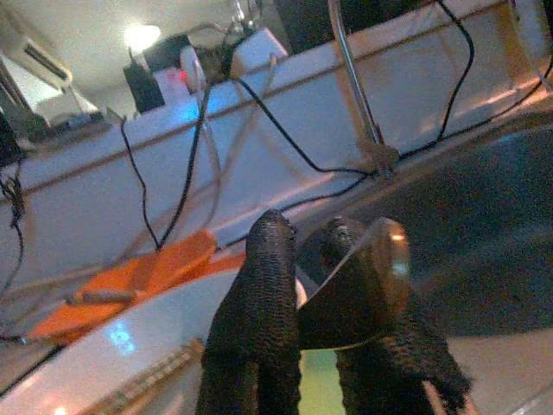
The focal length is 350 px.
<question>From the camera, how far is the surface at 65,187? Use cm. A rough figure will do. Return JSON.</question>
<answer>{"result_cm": 49}</answer>
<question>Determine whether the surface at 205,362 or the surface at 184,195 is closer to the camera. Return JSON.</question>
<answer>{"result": "surface at 205,362"}</answer>
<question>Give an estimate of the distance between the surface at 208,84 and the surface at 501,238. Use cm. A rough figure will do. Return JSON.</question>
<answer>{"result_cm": 51}</answer>
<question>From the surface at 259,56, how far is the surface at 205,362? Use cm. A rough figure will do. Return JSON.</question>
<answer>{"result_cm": 51}</answer>
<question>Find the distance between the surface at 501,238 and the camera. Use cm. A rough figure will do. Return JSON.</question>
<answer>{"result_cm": 54}</answer>
